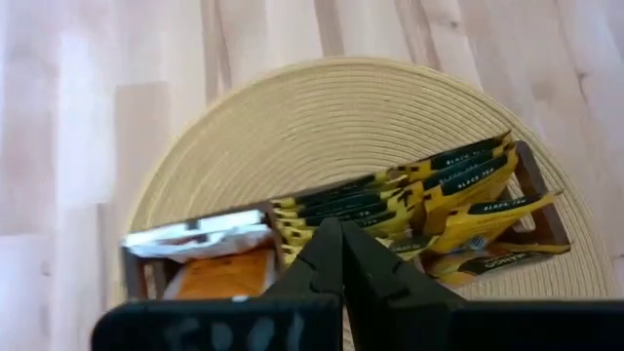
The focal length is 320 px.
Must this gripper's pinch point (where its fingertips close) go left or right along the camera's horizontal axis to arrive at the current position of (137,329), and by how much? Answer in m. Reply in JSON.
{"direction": "left", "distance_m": 0.031}

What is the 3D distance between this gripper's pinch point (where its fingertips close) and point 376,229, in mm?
57

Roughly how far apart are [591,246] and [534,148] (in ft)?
0.28

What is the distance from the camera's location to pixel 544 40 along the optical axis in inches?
11.09

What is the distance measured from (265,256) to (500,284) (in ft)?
0.57

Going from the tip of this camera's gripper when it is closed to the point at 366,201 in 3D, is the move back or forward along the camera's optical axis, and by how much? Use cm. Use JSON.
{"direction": "forward", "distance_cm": 5.1}

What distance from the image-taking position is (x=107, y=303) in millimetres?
221

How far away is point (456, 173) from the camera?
17.1 centimetres

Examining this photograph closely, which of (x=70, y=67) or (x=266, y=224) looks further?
(x=70, y=67)

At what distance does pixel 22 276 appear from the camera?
22.3cm

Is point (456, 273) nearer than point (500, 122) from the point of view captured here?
Yes

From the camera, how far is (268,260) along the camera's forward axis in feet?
0.65

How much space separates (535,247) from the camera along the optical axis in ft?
0.55

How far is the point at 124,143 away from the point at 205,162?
6.8cm

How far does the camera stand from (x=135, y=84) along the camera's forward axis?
10.18 inches

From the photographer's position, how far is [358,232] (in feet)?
0.31

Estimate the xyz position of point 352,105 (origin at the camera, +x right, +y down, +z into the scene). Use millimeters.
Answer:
(31, -60, 259)

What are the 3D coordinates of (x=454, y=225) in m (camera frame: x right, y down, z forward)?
(0.072, 0.024, 0.161)

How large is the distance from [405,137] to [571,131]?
0.472 ft

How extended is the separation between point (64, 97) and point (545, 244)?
359 mm

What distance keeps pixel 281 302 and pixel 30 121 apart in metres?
0.31

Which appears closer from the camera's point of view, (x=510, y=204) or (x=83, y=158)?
(x=510, y=204)

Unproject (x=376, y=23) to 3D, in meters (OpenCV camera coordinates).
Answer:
(0.055, -0.138, 0.279)

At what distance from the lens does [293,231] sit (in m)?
0.16

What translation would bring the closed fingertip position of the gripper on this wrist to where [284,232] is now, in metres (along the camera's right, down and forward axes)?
(-0.026, 0.008, 0.051)
